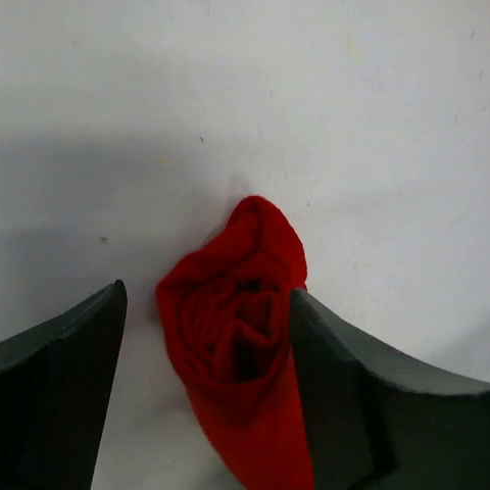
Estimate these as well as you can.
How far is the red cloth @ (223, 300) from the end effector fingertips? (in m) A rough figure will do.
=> ~0.03 metres
